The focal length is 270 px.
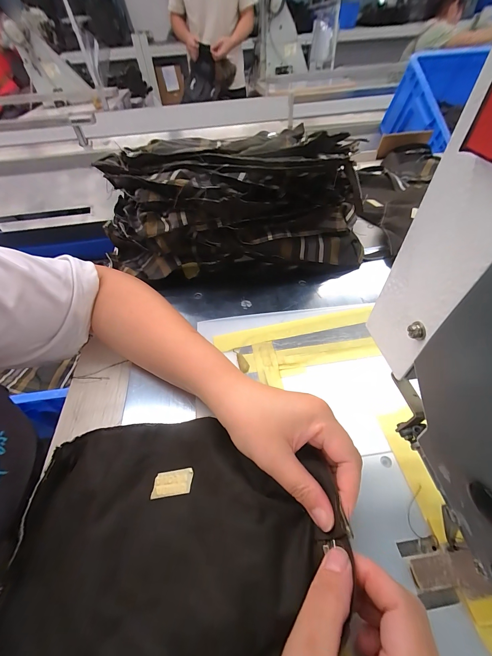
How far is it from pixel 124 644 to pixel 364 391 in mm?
260

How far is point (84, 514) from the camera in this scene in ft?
0.678

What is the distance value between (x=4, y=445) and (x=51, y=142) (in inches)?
45.44

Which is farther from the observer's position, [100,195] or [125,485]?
[100,195]

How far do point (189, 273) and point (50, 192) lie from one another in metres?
0.841

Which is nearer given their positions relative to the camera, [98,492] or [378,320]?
[378,320]

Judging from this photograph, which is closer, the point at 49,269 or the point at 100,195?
the point at 49,269

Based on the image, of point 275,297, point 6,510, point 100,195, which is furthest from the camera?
point 100,195

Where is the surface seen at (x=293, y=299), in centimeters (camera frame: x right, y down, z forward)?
(6.4, -3.9, 36.3)

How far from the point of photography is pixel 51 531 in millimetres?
204

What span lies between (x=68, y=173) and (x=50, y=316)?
0.901m

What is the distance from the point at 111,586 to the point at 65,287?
249 mm

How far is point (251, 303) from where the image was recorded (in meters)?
0.360

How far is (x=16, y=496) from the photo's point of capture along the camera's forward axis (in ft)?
0.667

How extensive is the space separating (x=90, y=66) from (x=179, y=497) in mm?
2176

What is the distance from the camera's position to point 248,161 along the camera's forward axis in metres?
0.307

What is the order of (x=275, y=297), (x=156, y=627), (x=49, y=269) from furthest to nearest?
(x=275, y=297), (x=49, y=269), (x=156, y=627)

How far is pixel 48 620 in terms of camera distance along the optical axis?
177mm

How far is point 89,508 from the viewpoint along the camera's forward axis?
209 mm

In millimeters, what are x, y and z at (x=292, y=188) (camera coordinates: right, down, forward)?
(60, -180, 345)

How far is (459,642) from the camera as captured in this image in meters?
0.163

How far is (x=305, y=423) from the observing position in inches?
7.36

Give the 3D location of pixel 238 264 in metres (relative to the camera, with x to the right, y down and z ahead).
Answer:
(-0.012, -0.103, 0.430)
